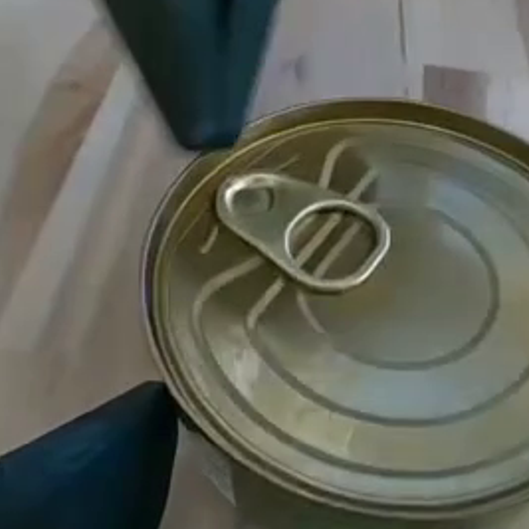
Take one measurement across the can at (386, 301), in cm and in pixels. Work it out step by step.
Physical span ≈ 7.6 cm
Opposite edges: (270, 119), (518, 506)
Span in the image = √((518 − 270)² + (506 − 119)²) = 460 px
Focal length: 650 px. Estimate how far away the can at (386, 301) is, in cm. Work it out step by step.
Distance from the camera = focal length × physical span ÷ span in the image = 650 × 7.6 ÷ 460 = 10.7 cm
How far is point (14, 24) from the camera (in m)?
0.191
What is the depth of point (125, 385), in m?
0.127
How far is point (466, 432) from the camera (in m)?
0.091
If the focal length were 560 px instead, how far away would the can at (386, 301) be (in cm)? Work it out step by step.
Distance from the camera = focal length × physical span ÷ span in the image = 560 × 7.6 ÷ 460 = 9.3 cm
